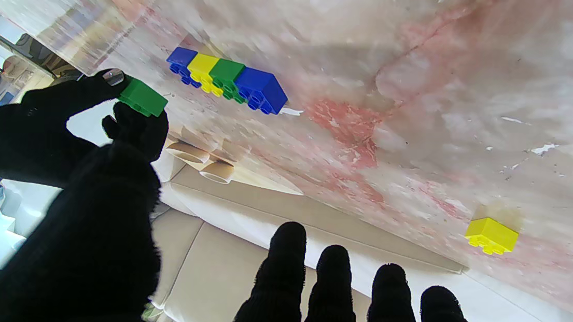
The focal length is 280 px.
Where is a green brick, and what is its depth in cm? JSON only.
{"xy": [142, 99], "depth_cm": 25.5}
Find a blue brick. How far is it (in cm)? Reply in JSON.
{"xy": [258, 84], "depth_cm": 22.9}
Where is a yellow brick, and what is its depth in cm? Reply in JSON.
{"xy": [488, 235], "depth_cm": 25.9}
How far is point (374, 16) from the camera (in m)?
0.135
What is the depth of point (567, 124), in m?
0.133
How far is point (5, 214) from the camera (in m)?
1.972
